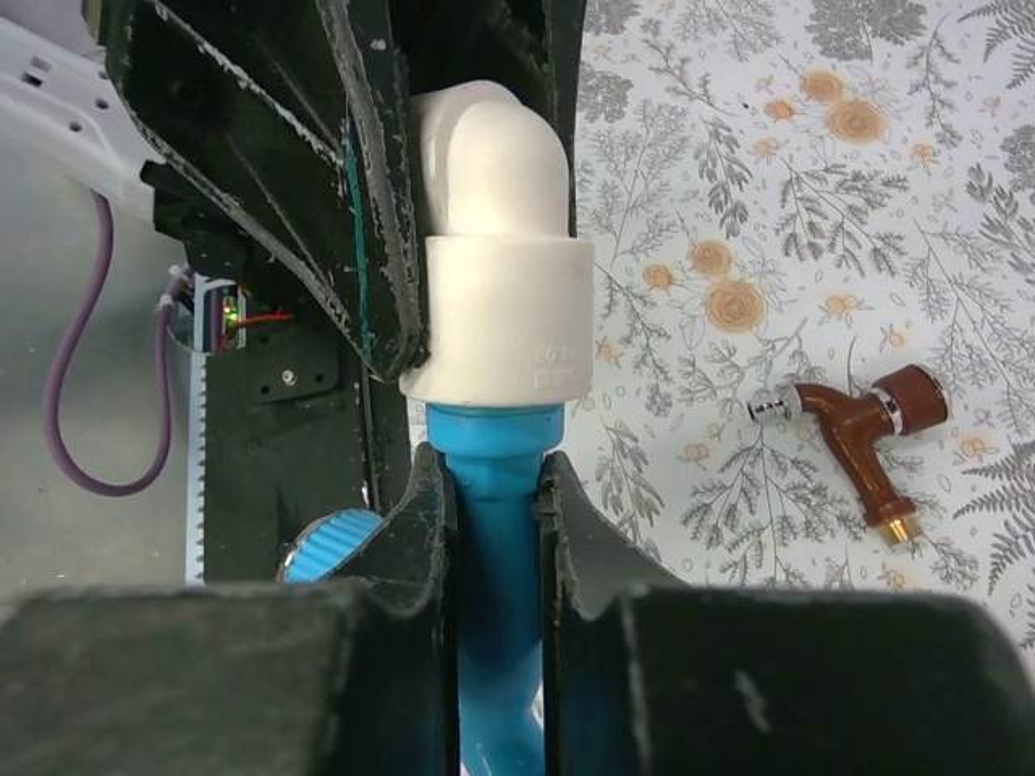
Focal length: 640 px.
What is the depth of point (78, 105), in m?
0.320
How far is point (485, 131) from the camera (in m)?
0.107
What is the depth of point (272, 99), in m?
0.112
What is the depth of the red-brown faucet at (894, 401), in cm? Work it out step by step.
Physical span ≈ 7.2 cm
Edge pixels: (840, 463), (925, 368)
Apparent span = √((925 - 840)² + (463 - 368)²) = 127 px
Distance = focal length · physical span / apparent span = 640 · 7.2 / 127 = 36.3 cm
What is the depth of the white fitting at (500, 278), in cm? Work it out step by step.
Physical span ≈ 5.7 cm
Edge pixels: (494, 406), (510, 93)
Apparent span = √((510 - 494)² + (406 - 93)²) = 313 px
Distance = focal length · physical span / apparent span = 640 · 5.7 / 313 = 11.7 cm
